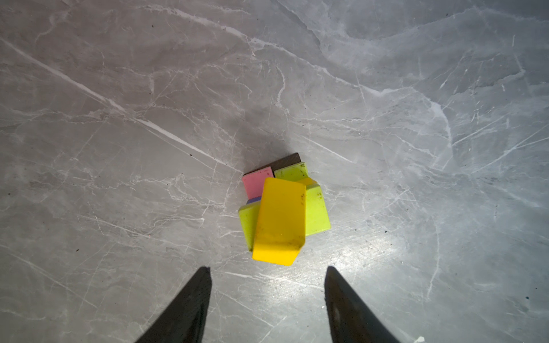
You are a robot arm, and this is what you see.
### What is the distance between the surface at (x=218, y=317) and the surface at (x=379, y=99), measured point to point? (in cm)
It's about 30.8 cm.

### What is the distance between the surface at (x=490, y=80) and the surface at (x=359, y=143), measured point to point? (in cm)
It's about 15.8 cm.

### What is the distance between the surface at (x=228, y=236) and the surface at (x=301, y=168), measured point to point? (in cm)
It's about 12.0 cm.

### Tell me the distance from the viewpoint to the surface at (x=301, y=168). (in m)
It's roughly 0.177 m from the lens.

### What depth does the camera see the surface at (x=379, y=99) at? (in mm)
Its depth is about 217 mm.

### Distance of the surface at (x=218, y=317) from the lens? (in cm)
It's roughly 23.7 cm from the lens.

